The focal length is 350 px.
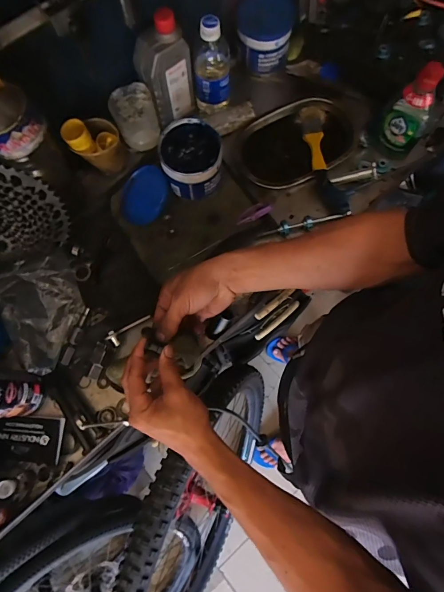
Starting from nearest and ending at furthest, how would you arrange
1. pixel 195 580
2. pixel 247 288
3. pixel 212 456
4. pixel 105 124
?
pixel 212 456 < pixel 247 288 < pixel 105 124 < pixel 195 580

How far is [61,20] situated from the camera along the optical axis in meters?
0.42

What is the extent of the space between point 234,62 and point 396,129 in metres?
0.33

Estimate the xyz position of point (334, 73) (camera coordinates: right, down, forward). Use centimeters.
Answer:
(21.2, -42.0, 66.9)

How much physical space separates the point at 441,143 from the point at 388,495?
2.034 feet

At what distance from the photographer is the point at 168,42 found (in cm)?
53.1

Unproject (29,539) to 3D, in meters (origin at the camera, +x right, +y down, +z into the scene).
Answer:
(-0.453, 0.573, 0.833)

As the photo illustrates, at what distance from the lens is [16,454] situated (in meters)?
0.53

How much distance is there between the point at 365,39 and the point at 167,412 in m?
0.74

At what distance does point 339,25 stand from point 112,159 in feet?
1.63

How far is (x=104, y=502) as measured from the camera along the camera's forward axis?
99.4cm

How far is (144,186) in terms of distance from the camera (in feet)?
2.03

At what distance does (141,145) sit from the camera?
25.73 inches

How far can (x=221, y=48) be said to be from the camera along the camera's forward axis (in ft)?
1.93

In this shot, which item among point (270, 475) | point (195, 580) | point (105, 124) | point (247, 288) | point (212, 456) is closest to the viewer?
point (212, 456)

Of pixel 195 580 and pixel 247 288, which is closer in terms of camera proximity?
pixel 247 288

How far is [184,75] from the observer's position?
1.942ft

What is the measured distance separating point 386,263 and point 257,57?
19.34 inches

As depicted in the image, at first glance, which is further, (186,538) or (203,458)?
(186,538)

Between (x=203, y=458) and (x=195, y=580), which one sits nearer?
(x=203, y=458)

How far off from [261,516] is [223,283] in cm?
25.7

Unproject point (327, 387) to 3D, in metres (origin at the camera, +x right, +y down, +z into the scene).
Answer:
(0.124, 0.108, 0.420)

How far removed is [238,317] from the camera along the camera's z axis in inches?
22.35
